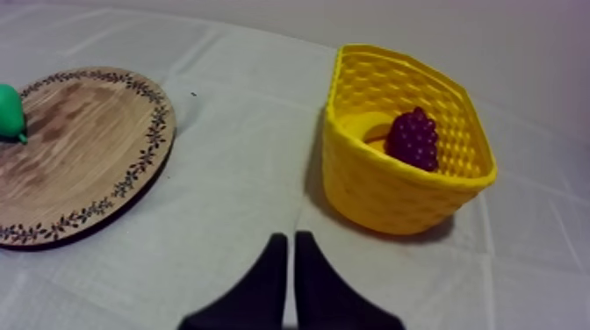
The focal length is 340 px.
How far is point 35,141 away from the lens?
32.0 centimetres

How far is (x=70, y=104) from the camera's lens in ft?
1.221

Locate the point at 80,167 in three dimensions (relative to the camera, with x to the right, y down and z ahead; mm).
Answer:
(-241, 1, 310)

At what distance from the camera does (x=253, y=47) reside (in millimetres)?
558

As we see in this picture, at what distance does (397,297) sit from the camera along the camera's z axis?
0.291 meters

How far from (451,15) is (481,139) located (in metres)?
0.339

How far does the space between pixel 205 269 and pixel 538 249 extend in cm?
41.1

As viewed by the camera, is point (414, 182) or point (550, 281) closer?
point (414, 182)

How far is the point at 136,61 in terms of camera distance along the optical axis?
0.468 meters

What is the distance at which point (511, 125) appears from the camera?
590 mm

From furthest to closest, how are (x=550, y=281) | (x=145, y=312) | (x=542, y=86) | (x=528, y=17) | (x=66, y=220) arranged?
(x=542, y=86) > (x=528, y=17) > (x=550, y=281) > (x=66, y=220) > (x=145, y=312)

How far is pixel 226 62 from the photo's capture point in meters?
0.510

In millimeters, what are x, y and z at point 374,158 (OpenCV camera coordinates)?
(54, -6, 264)

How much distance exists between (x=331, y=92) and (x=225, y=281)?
7.60 inches

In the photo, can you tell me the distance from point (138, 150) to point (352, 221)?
0.788ft

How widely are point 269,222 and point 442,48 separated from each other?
0.484m

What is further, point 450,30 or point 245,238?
point 450,30

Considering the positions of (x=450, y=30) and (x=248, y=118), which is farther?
(x=450, y=30)

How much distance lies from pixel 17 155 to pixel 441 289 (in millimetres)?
496

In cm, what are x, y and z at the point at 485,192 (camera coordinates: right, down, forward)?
(25.0, 3.6, 42.4)

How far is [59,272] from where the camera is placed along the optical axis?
23.0 cm

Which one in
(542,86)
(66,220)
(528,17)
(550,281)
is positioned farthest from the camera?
(542,86)

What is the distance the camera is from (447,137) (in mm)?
405
